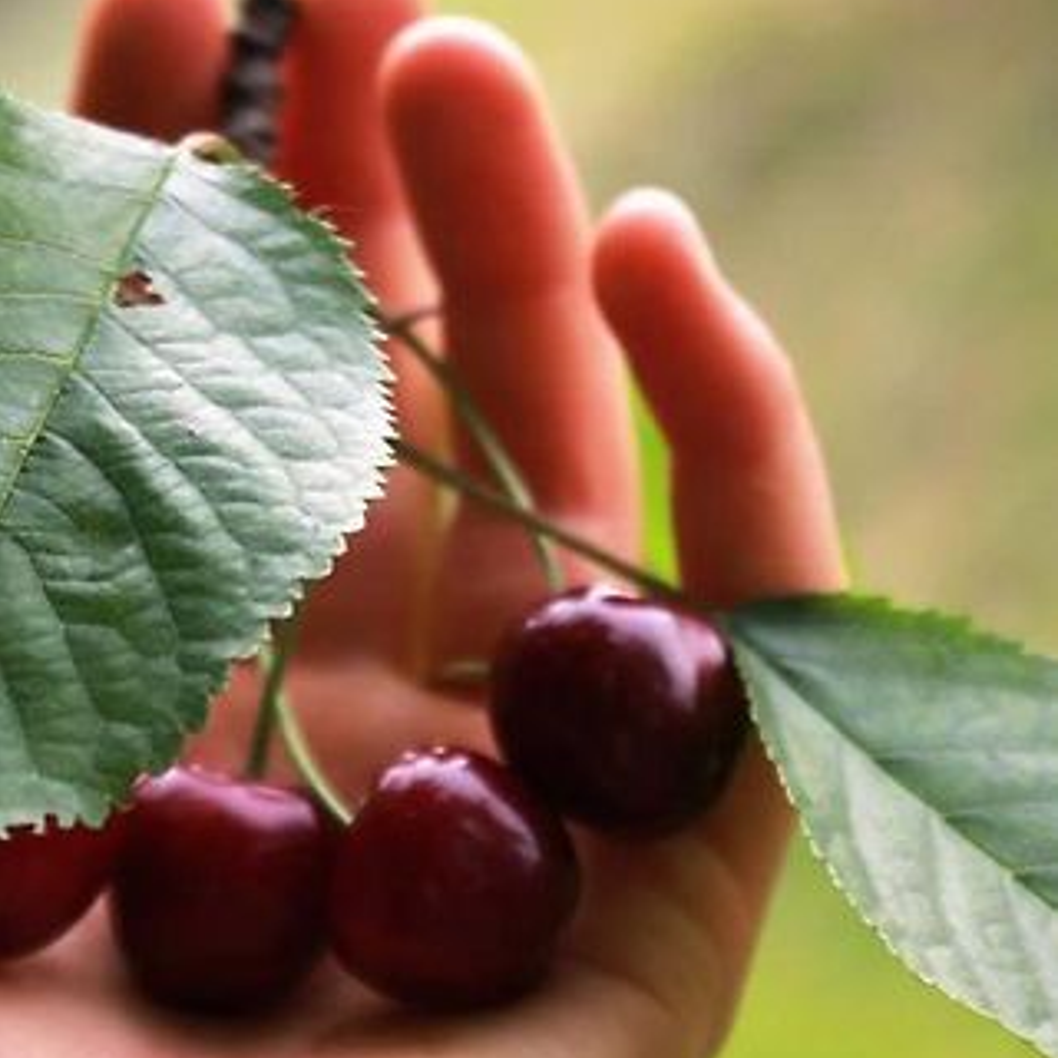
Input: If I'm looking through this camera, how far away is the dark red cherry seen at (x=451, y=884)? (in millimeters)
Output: 345
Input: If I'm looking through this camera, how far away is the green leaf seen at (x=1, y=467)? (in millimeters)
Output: 313
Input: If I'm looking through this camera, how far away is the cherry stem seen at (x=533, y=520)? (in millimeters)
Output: 374
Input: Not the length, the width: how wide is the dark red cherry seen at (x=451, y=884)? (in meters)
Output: 0.022
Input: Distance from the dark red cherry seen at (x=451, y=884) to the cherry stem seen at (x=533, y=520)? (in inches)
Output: 1.7
